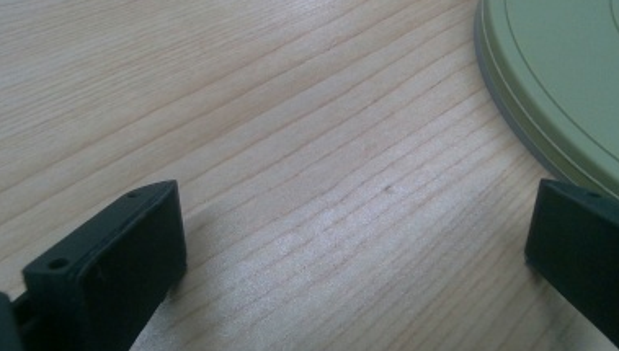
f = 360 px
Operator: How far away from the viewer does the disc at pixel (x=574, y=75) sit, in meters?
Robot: The disc at pixel (x=574, y=75) sits about 0.105 metres away.
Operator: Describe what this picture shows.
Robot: Two dark gripper fingers are held over a pale wood-grain surface, with part of a round green object at the upper right.
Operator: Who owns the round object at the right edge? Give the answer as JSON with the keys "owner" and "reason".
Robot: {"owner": null, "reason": "The photo can't show who owns it."}
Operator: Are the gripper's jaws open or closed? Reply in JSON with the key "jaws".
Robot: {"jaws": "open"}
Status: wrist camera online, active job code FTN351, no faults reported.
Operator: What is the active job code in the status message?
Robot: The active job code is FTN351.
